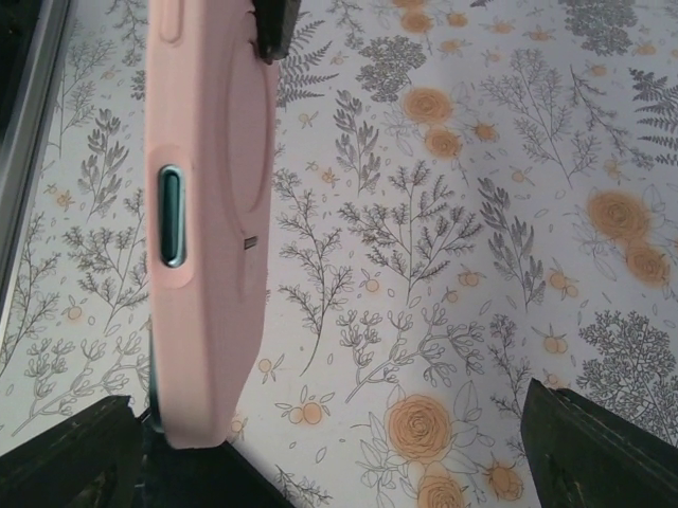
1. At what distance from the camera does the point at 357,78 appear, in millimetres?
That's 401 mm.
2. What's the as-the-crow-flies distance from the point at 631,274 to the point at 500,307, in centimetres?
Straight line: 10.0 cm.
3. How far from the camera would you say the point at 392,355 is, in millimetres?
Maybe 295 mm.
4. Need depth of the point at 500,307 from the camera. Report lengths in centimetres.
I'd say 31.0 cm.
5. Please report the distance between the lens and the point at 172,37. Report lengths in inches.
The depth is 3.3 in.
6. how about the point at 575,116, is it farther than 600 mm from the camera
No
